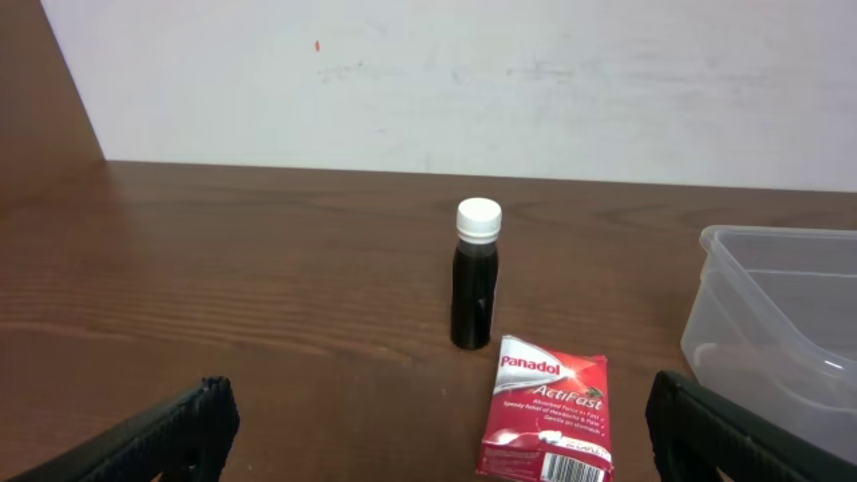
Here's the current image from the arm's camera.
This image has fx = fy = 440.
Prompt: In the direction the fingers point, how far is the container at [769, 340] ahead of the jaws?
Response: Around 12.1 cm forward.

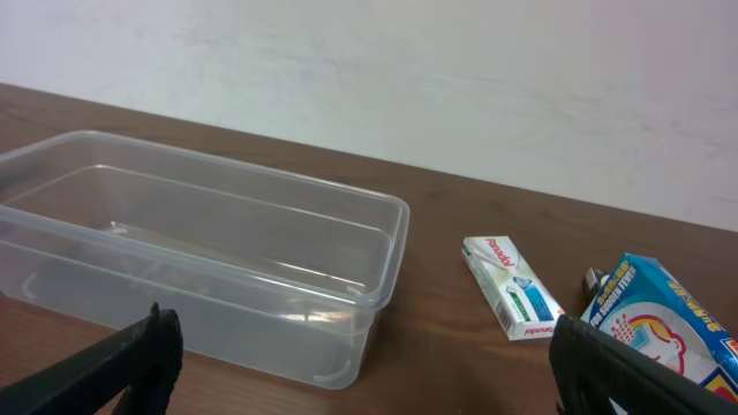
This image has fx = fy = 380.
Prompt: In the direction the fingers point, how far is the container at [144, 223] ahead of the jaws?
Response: Around 26.2 cm forward.

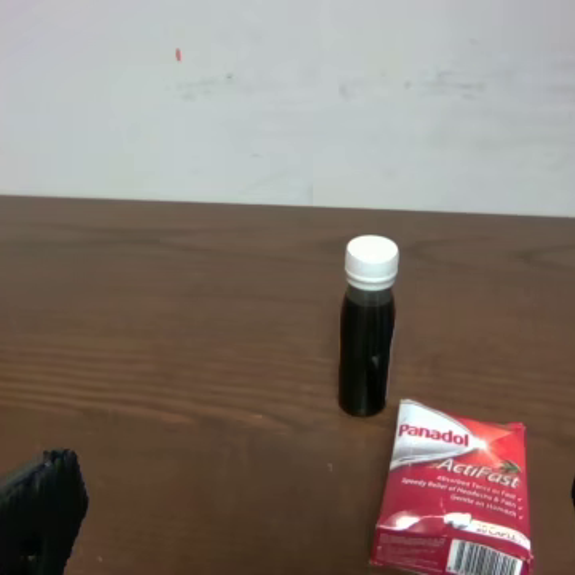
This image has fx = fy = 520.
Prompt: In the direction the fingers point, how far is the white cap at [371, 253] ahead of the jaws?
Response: Around 19.6 cm forward.

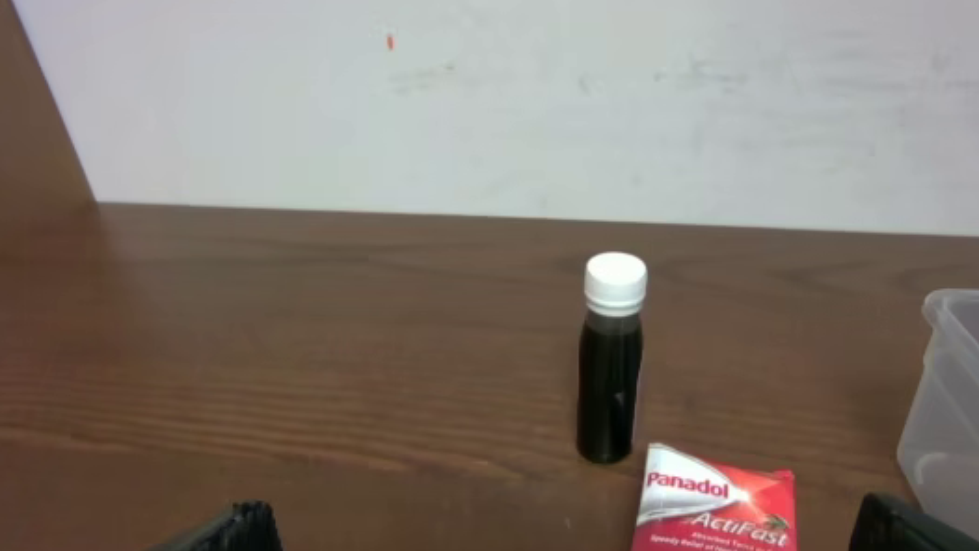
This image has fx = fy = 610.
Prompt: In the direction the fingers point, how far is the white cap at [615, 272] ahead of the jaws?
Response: Around 19.6 cm forward.

